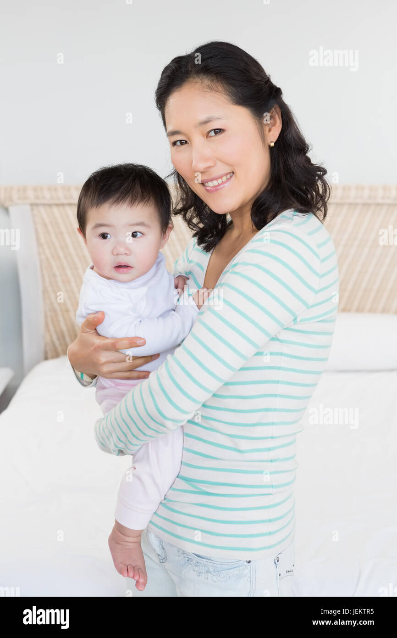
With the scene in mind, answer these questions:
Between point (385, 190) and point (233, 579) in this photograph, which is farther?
point (385, 190)

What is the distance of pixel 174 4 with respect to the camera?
2414 millimetres

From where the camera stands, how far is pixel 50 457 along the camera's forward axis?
5.68 feet

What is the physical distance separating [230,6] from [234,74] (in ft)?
5.65

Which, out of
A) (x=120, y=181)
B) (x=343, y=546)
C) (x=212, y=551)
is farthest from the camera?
(x=343, y=546)

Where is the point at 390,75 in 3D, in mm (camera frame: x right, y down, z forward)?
(839, -1060, 2498)

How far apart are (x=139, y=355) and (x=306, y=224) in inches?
15.7

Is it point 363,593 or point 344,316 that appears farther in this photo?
point 344,316

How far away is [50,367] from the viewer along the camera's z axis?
244cm

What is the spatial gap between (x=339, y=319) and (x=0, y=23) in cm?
189

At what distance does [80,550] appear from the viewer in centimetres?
131

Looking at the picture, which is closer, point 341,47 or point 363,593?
point 363,593

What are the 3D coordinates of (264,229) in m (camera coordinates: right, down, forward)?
(0.10, -0.14, 0.88)

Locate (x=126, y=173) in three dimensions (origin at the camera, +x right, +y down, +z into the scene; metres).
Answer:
(-0.13, -0.27, 1.07)

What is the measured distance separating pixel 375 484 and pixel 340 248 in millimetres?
1349

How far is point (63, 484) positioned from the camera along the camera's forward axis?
1.59 metres

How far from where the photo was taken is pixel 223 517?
0.89 meters

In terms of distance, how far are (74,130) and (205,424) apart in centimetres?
197

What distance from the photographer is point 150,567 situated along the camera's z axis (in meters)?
1.00

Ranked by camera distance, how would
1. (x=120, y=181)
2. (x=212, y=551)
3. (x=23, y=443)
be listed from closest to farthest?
(x=212, y=551) → (x=120, y=181) → (x=23, y=443)

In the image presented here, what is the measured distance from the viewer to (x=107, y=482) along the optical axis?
1.60 metres

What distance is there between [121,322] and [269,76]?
0.53 m

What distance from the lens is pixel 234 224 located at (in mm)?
1176
